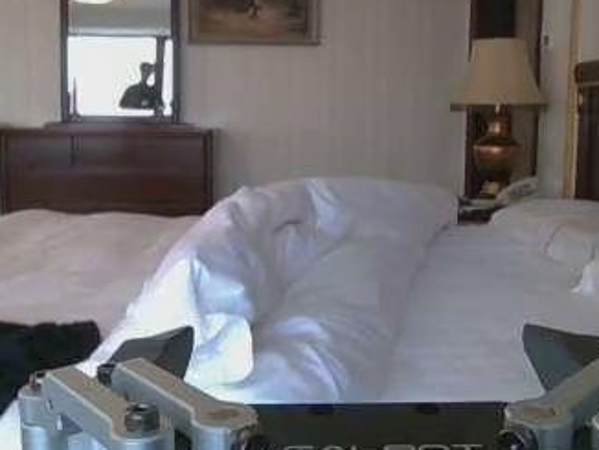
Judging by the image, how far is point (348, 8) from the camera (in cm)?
437.3

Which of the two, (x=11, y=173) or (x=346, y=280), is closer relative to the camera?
(x=346, y=280)

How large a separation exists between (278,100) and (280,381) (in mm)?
3691

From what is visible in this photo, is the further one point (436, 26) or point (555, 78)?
point (436, 26)

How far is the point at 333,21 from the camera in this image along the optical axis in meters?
4.381

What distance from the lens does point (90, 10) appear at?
425.6 cm

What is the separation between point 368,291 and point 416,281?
0.614m

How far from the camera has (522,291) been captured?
5.647ft

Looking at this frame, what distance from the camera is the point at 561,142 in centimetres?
305.8

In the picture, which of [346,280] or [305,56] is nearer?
[346,280]

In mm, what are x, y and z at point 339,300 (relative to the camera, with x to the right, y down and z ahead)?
(63, 118, 1155)

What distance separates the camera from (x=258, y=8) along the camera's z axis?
433.4cm

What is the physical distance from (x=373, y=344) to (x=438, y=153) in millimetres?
3574

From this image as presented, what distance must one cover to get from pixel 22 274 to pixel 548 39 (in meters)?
2.507

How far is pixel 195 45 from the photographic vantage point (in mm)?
4357

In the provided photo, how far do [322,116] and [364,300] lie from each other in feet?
11.057

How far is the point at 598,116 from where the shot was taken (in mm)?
2637

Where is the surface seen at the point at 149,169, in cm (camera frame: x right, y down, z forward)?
(-81.7, -30.5, 398.4)

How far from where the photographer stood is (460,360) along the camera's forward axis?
1.237 metres

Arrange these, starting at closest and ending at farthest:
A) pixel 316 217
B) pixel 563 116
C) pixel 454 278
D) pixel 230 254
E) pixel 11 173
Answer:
pixel 230 254 < pixel 316 217 < pixel 454 278 < pixel 563 116 < pixel 11 173

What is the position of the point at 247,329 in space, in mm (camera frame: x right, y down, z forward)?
(-59, 118, 836)

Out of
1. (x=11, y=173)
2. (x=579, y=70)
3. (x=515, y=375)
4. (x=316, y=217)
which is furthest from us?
(x=11, y=173)

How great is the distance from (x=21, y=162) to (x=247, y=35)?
1.496 m
